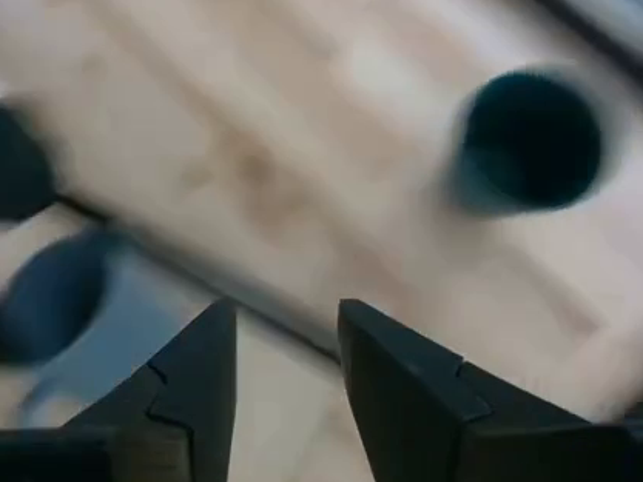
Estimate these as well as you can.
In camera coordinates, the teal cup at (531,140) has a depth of 37.8 cm.
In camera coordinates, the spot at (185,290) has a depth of 37.4 cm.
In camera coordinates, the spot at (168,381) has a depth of 6.6 cm.
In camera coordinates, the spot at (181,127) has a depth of 40.7 cm.
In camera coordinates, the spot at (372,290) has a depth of 38.6 cm.
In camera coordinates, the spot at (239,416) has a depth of 33.5 cm.
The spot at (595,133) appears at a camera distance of 30.8 cm.
